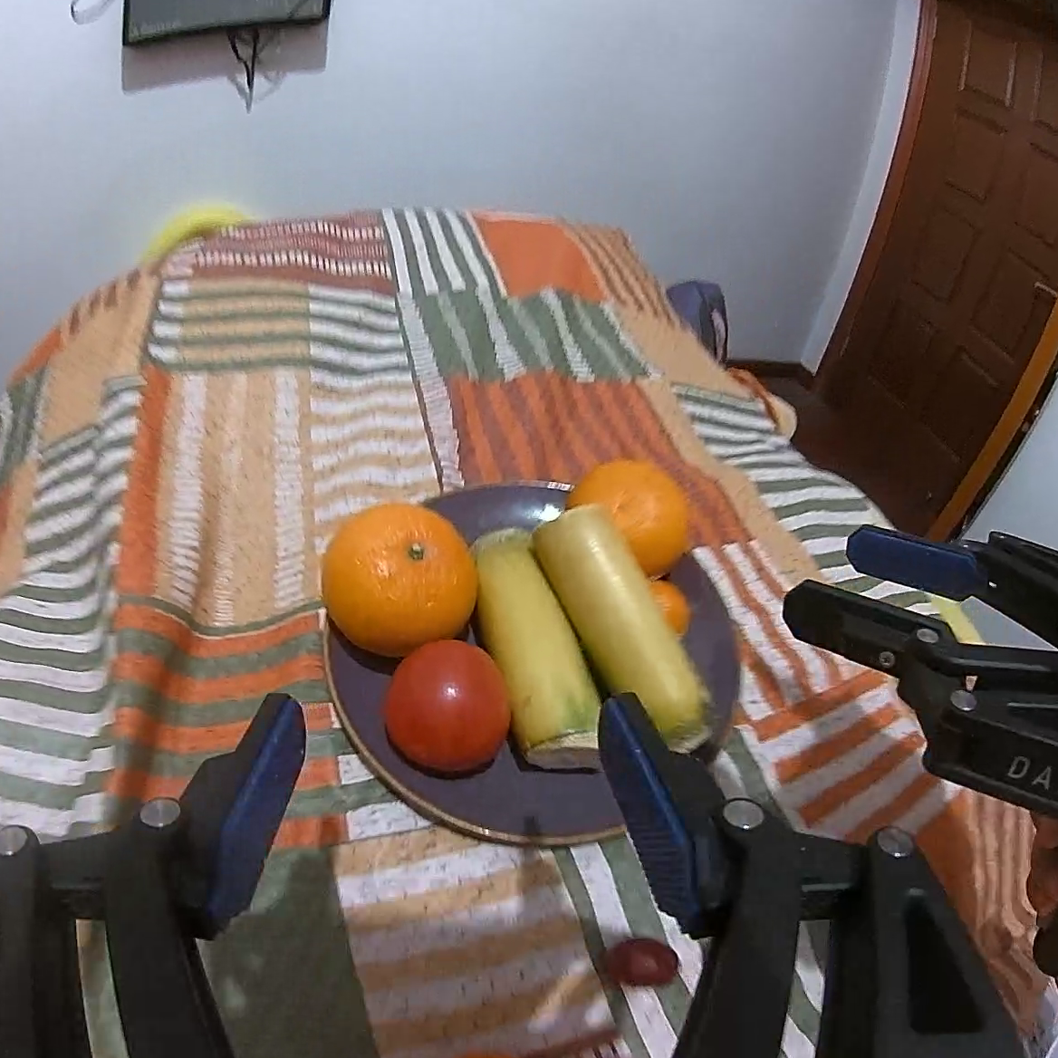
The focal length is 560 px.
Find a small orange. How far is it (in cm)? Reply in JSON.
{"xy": [399, 578], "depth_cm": 21.7}
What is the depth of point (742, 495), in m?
0.345
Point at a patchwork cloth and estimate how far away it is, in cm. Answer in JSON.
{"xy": [269, 382], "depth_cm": 35.1}
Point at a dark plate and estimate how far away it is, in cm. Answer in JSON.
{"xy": [505, 803], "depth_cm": 19.9}
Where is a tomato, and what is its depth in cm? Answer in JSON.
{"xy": [445, 713], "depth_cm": 19.2}
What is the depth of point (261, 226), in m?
0.457
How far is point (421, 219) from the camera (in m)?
0.516
